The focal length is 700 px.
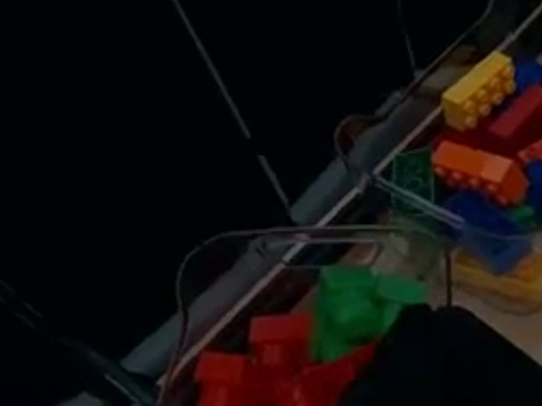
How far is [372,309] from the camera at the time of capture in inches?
16.89

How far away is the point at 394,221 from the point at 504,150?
10.5cm

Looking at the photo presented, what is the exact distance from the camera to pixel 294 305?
1.703ft

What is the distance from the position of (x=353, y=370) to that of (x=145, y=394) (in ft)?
0.49

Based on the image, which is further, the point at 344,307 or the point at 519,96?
the point at 519,96

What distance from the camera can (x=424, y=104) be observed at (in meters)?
0.57

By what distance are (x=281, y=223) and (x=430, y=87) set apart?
1249mm

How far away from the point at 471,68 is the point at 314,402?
0.31 m

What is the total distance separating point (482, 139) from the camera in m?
0.53

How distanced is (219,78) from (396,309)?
1.16 m

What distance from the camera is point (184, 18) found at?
4.635 ft

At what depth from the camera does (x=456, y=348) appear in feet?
0.28

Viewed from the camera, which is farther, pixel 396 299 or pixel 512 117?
pixel 512 117

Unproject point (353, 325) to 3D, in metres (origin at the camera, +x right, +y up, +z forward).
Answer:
(0.051, -0.075, 0.428)

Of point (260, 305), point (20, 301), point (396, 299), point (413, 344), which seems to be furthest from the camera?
point (20, 301)

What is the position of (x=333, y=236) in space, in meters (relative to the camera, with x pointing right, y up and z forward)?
(0.048, -0.025, 0.527)

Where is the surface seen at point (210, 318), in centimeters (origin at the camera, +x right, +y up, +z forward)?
(-4.2, -8.4, 51.6)

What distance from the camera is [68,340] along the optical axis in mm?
1536

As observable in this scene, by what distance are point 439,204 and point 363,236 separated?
6.4cm

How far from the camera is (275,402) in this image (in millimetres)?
452

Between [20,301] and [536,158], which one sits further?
[20,301]

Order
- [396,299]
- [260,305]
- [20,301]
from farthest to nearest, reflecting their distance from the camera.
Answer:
[20,301]
[260,305]
[396,299]

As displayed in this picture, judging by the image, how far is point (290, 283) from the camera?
20.58 inches
